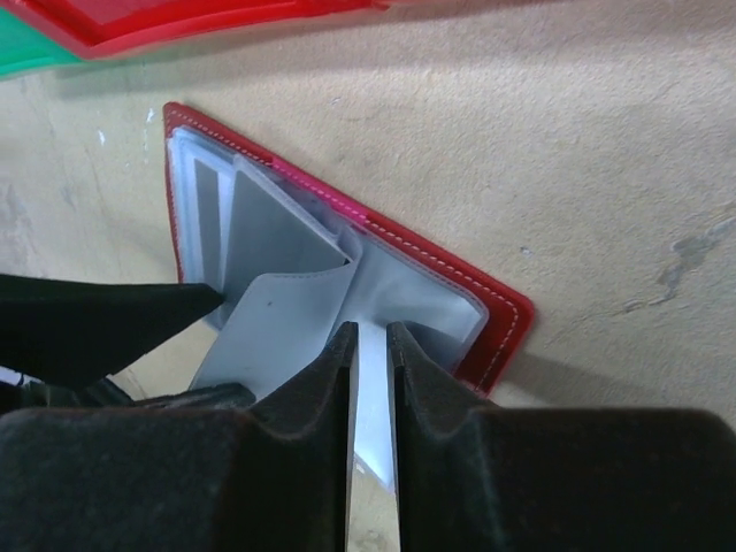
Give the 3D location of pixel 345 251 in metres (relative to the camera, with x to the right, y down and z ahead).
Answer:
(-0.010, -0.010, 0.149)

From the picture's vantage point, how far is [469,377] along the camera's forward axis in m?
0.143

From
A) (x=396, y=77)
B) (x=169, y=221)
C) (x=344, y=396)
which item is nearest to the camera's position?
(x=344, y=396)

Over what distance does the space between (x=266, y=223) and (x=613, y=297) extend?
110mm

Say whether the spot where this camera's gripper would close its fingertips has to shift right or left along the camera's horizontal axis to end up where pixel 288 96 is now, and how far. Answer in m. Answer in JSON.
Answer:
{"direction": "left", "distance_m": 0.027}

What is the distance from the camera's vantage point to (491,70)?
10.5 centimetres

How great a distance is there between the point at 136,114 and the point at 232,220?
0.280 feet

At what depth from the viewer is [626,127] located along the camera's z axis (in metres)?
0.094

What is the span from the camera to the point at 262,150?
161 millimetres

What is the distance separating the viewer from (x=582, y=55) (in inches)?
3.68

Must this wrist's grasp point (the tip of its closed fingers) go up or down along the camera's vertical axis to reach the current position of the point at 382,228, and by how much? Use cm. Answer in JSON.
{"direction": "up", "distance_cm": 3.3}

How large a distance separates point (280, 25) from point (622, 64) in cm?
9.8

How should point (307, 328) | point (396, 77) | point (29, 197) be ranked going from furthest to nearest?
point (29, 197) > point (307, 328) > point (396, 77)

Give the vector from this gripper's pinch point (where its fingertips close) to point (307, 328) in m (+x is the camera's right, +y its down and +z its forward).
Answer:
(-0.024, 0.001, 0.018)

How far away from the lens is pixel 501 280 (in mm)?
126

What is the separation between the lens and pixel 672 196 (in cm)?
9.4

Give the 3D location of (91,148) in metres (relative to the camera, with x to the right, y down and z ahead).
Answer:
(-0.155, -0.073, 0.243)

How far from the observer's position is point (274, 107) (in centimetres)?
15.1

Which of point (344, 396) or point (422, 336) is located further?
point (422, 336)

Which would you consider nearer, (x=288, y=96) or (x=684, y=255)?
(x=684, y=255)

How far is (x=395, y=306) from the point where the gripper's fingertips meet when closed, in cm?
1.1

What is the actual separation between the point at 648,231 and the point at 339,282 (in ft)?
0.300

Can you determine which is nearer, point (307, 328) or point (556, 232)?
point (556, 232)

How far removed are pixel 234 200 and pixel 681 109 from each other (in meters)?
0.135

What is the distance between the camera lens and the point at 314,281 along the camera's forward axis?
156mm

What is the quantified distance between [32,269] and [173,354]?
0.227 m

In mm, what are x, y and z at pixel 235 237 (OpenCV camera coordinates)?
(-53, -17, 171)
